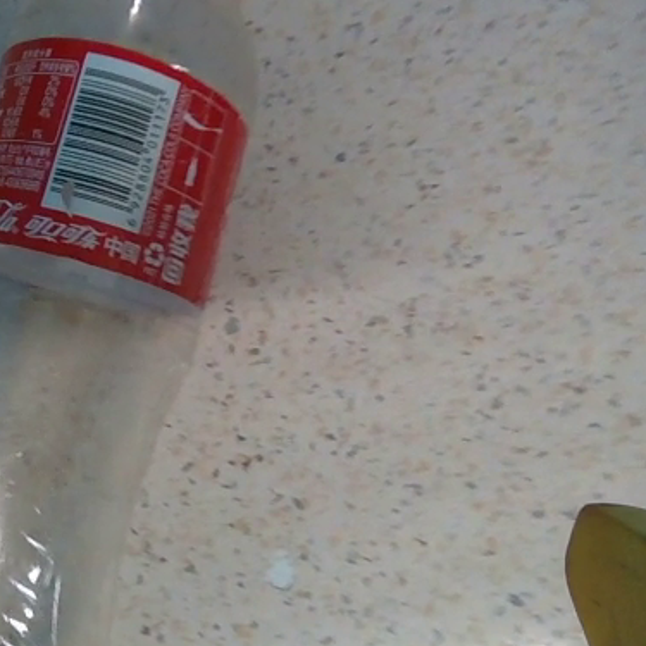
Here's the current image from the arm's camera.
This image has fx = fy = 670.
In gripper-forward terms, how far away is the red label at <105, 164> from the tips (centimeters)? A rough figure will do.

6

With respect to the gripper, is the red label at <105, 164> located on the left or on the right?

left

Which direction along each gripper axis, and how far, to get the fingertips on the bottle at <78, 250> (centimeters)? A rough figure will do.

left by 3, then up by 2, then forward by 5

